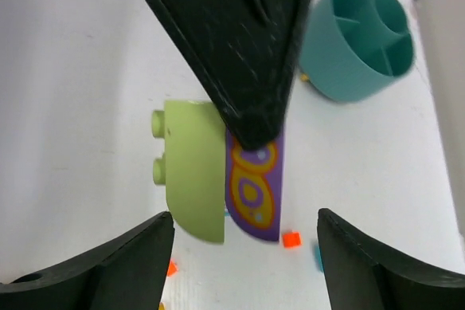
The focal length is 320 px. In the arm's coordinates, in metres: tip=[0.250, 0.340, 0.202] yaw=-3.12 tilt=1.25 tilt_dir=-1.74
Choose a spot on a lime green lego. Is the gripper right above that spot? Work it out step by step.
Lime green lego: pixel (189, 168)
Where the gripper would land: (159, 251)
Gap right in the picture ≈ -0.039 m (as if seen from straight overhead; perspective puts the point's pixel right of the landing spot)
Gap up in the picture ≈ 0.007 m
Picture right, in the arm's axes = (cos(yaw), sin(yaw)) = (cos(-3.12), sin(-3.12)) = (-1.000, -0.022)
Picture up, in the arm's axes = (-sin(yaw), cos(yaw)) = (0.022, -1.000)
Move = gap right · picture right + gap up · picture up = -0.039 · (-1.000, -0.022) + 0.007 · (0.022, -1.000) = (0.039, -0.006) m
Goal = tip + move = (0.250, 0.340) + (0.039, -0.006) = (0.289, 0.334) m
Length of the move = √(0.039² + (-0.006)²) = 0.039 m
Lined up (within 0.02 m)? 0.039 ≥ 0.02, so no
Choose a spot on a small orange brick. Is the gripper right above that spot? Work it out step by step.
Small orange brick: pixel (292, 237)
Where the gripper would land: (159, 251)
Gap right in the picture ≈ 0.143 m
Gap up in the picture ≈ 0.020 m
Picture right, in the arm's axes = (cos(yaw), sin(yaw)) = (cos(-3.12), sin(-3.12)) = (-1.000, -0.022)
Picture up, in the arm's axes = (-sin(yaw), cos(yaw)) = (0.022, -1.000)
Move = gap right · picture right + gap up · picture up = 0.143 · (-1.000, -0.022) + 0.020 · (0.022, -1.000) = (-0.143, -0.023) m
Goal = tip + move = (0.250, 0.340) + (-0.143, -0.023) = (0.107, 0.317) m
Length of the move = √((-0.143)² + (-0.023)²) = 0.145 m
Lined up (within 0.02 m)? 0.145 ≥ 0.02, so no
